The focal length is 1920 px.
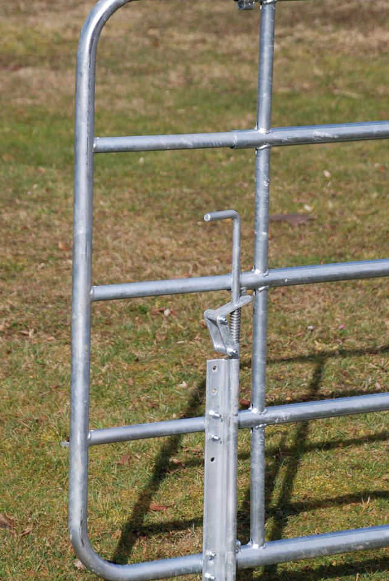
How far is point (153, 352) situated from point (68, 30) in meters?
14.4

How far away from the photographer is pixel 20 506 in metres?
6.99

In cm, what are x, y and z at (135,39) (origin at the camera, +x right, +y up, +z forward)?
(-70, 299, 2283)

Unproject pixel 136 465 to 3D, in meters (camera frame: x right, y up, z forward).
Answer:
(-0.23, -0.69, 7.57)

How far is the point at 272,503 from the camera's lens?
7131 millimetres

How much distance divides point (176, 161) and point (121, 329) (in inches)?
214

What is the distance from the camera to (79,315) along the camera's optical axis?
4.97 meters

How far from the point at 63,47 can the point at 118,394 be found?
45.9 ft

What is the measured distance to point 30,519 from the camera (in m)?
6.85

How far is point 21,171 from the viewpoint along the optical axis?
14434 millimetres

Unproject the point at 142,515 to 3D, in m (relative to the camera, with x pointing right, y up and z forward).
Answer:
(-0.19, -0.82, 6.96)

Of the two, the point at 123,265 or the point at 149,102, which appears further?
the point at 149,102

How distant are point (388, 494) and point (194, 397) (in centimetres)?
148

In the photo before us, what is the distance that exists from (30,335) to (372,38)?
1332 cm

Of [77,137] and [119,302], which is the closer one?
[77,137]

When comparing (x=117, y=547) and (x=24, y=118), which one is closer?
(x=117, y=547)

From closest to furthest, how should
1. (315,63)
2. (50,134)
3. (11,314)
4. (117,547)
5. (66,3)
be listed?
1. (117,547)
2. (11,314)
3. (50,134)
4. (315,63)
5. (66,3)

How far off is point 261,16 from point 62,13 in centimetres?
2008

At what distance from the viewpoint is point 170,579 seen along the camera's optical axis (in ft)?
20.8

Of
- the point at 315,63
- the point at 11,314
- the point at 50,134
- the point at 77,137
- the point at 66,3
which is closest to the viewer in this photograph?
the point at 77,137

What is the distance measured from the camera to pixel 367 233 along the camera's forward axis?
12.4m

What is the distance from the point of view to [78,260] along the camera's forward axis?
16.1 feet

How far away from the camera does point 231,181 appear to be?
14275mm
